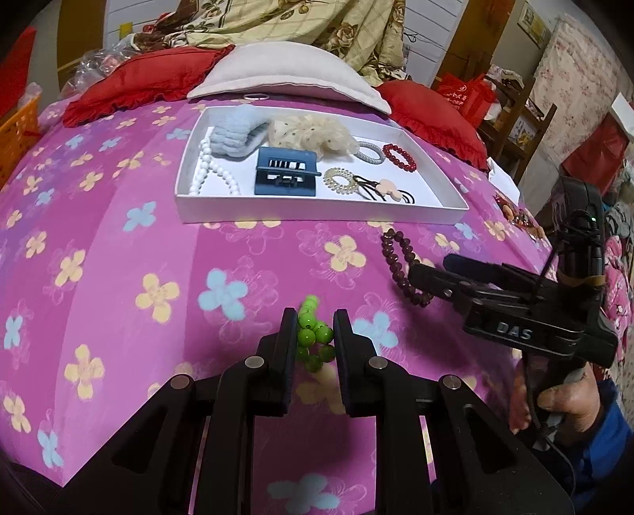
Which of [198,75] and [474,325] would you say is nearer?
[474,325]

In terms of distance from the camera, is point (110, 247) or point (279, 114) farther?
point (279, 114)

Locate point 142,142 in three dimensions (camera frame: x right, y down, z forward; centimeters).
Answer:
(-24.7, -16.9, 25.8)

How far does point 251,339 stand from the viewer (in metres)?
0.156

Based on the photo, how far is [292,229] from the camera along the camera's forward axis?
221 millimetres

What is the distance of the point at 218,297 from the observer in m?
0.167

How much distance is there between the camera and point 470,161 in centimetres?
47.8

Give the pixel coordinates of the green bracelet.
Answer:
(313, 337)

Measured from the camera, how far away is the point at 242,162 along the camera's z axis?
26.1cm

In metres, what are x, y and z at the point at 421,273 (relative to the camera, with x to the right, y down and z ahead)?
(0.078, 0.011, 0.164)

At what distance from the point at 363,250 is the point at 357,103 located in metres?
0.449

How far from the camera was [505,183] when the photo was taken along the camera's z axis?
0.469m

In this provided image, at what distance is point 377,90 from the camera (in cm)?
56.9

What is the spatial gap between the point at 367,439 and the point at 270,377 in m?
0.114

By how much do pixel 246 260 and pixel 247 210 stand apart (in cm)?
4.4

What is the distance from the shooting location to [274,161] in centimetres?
24.0

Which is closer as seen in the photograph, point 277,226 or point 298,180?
point 277,226

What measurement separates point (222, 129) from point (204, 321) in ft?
0.674
